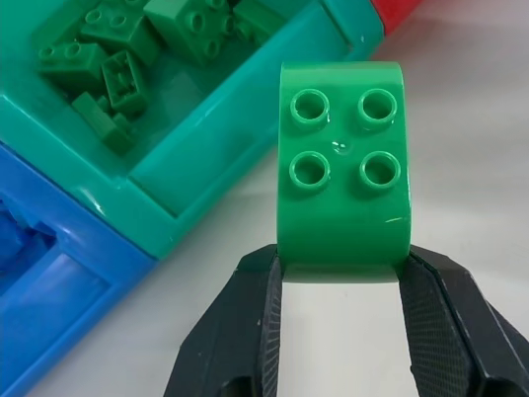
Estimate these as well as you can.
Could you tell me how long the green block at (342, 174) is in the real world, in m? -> approximately 0.05 m
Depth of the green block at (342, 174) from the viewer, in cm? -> approximately 9 cm
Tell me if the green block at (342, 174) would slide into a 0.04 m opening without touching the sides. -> yes
